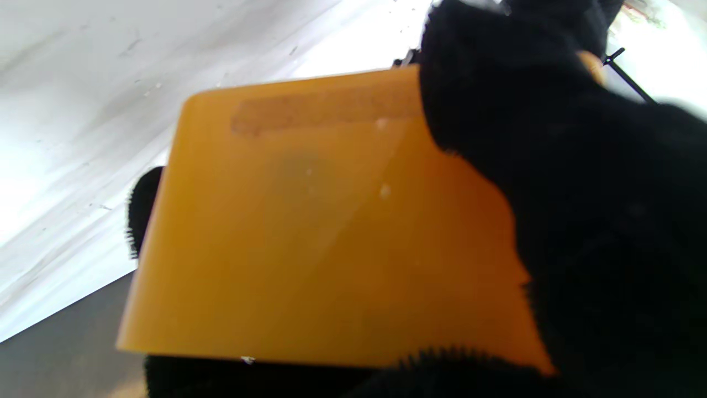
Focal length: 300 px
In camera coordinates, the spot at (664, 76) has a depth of 1.13 m.
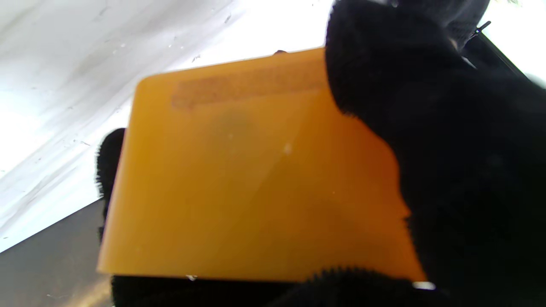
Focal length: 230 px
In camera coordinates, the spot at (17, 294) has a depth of 0.35 m.
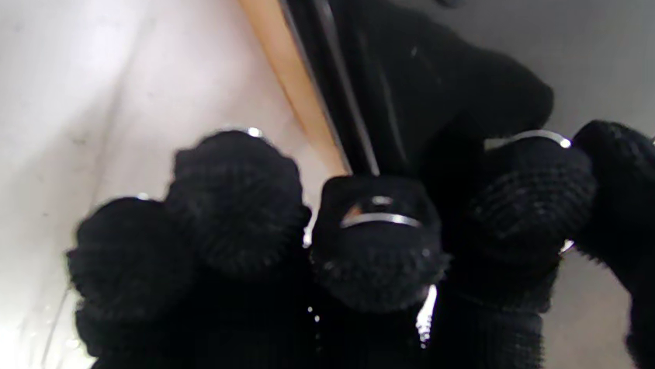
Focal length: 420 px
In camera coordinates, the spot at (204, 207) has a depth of 0.06 m.
